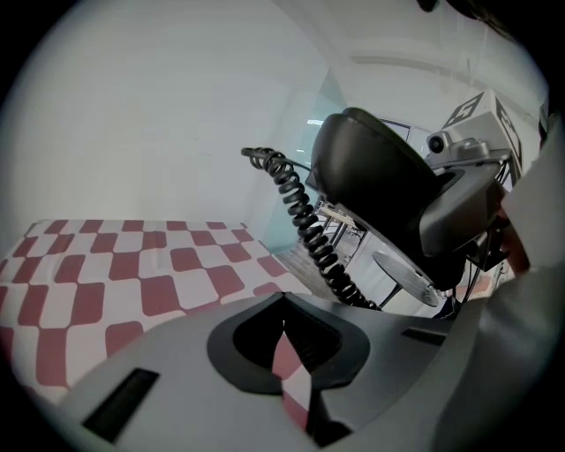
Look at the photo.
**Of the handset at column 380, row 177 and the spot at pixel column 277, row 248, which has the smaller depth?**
the handset at column 380, row 177

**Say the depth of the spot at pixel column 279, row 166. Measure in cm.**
10.0 cm

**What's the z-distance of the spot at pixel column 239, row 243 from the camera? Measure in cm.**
42.6 cm

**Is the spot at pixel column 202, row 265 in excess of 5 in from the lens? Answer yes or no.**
yes

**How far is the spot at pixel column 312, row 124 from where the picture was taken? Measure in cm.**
117.3 cm

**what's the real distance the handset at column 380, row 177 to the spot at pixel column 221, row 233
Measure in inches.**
17.9 in

